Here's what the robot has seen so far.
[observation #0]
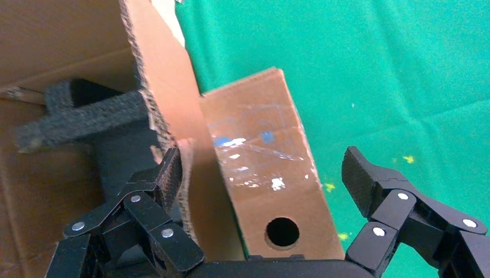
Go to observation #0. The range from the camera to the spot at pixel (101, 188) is 44.4 centimetres.
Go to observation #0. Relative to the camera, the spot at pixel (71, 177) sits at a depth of 40.1 centimetres.
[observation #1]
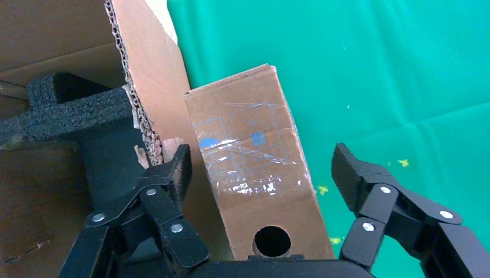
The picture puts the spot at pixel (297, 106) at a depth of 33.4 centimetres.
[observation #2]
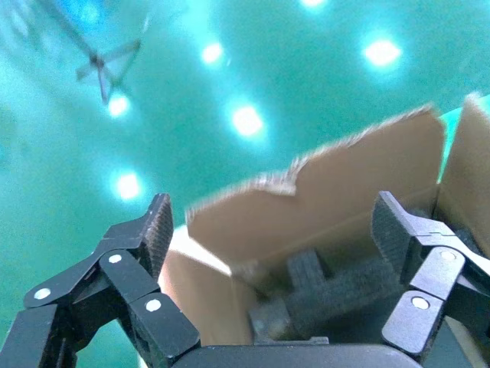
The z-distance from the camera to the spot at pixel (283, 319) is 38.4 centimetres.
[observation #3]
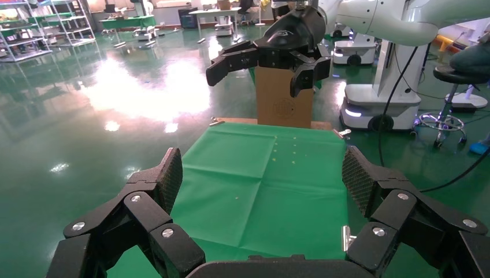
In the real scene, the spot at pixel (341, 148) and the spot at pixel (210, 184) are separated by 56.8 centimetres, point to point.
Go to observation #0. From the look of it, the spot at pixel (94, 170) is 43.9 centimetres from the camera.
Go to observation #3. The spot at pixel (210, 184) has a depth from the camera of 89.2 centimetres.
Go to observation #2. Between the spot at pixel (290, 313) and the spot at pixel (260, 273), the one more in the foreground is the spot at pixel (290, 313).
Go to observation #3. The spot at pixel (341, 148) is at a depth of 106.2 centimetres.
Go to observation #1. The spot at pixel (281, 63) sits 33.3 centimetres from the camera.
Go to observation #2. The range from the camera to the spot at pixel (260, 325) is 38.4 centimetres.
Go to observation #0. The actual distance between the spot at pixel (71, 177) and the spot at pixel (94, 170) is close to 4.2 centimetres.
